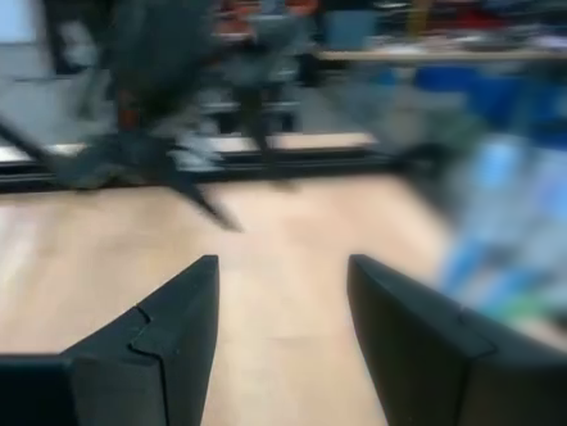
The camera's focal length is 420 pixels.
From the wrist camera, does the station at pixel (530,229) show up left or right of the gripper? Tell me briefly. My answer: right.
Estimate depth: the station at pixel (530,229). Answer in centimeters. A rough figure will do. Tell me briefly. Approximately 27 cm.
